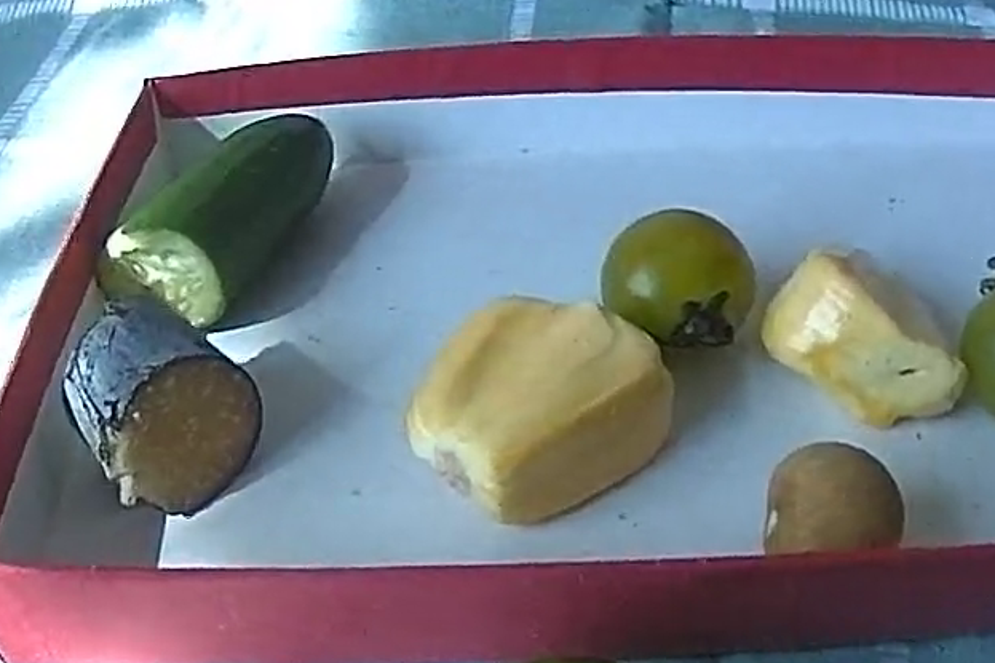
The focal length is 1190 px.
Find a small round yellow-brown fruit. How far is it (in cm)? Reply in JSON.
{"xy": [831, 497], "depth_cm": 21.9}
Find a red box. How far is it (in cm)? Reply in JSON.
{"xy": [59, 569], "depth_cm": 19.0}
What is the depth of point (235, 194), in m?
0.281
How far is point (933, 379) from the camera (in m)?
0.255
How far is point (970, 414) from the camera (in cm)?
27.0
